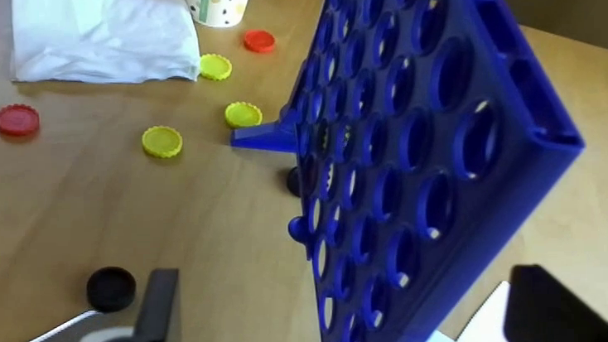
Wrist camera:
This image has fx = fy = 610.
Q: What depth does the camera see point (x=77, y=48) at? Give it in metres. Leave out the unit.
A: 0.524
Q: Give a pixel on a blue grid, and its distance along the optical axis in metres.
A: (x=447, y=127), 0.222m
